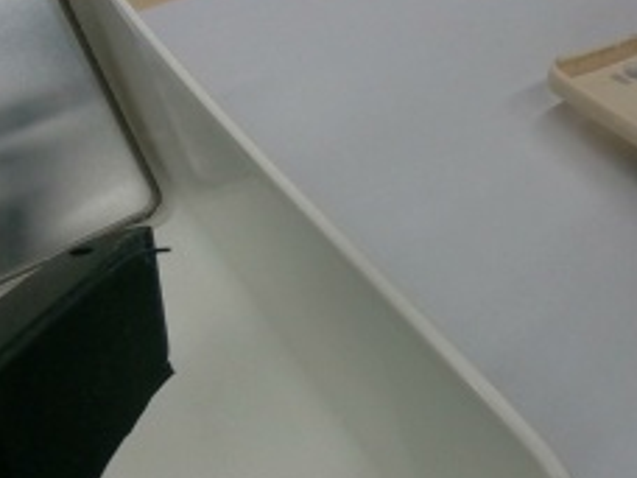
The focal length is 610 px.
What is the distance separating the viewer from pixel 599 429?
0.190m

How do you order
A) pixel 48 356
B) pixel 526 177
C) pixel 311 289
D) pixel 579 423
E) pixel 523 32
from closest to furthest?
pixel 48 356
pixel 311 289
pixel 579 423
pixel 526 177
pixel 523 32

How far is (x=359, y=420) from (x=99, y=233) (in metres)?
0.139

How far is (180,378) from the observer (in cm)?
21.9

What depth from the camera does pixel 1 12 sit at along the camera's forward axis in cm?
23.6

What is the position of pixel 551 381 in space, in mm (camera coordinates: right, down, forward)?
(80, 49, 203)

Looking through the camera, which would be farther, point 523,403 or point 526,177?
point 526,177

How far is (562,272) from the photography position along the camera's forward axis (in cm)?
23.3

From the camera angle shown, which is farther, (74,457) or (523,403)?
(523,403)

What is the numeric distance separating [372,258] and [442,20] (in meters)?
0.197

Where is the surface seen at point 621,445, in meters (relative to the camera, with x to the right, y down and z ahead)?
(0.097, 0.066, 0.186)

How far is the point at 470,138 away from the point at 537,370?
12.9 centimetres

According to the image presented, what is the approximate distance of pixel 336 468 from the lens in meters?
0.193

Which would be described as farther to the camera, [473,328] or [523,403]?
[473,328]

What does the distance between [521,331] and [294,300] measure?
3.58 inches

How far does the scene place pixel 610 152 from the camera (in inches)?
10.90

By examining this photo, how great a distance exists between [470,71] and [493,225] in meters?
0.118

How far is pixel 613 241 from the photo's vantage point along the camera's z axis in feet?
0.790

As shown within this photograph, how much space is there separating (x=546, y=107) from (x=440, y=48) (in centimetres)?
7.8

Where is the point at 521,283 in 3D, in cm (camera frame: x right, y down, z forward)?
(8.0, 1.8, 23.1)

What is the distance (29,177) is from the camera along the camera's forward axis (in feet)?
0.806

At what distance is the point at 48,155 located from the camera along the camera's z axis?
0.247 m

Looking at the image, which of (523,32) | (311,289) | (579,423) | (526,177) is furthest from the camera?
(523,32)
